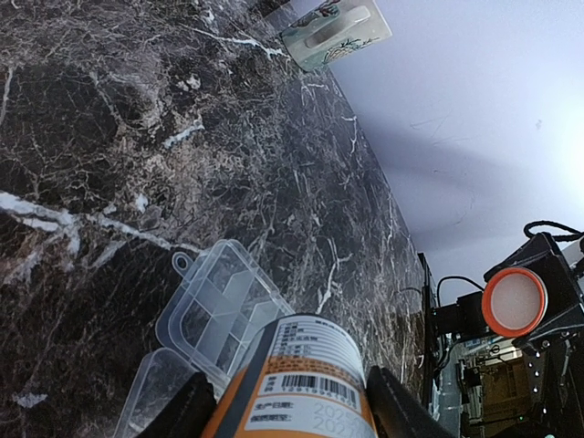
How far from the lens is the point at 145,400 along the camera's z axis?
0.11 meters

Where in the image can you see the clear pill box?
[214,301]

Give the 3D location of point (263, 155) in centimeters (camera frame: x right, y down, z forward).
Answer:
(-1.7, -5.3, 25.1)

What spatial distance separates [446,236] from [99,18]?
0.81 m

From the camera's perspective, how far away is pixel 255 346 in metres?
0.11

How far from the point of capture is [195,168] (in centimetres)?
18.1

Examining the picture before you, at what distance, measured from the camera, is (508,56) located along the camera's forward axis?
481 mm

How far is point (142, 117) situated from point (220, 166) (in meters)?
0.06

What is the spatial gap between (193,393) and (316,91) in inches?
17.13

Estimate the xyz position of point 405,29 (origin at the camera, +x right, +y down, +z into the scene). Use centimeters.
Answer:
(25.6, -40.1, 54.1)

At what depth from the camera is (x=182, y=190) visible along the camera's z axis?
0.549 feet

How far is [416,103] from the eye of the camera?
608 mm

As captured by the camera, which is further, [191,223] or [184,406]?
[191,223]

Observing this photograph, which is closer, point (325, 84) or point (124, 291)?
point (124, 291)

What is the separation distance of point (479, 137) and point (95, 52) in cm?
71.2

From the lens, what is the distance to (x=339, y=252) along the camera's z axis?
317mm

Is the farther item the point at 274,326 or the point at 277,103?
the point at 277,103

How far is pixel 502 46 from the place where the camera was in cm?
47.8

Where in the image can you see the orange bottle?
(297, 379)
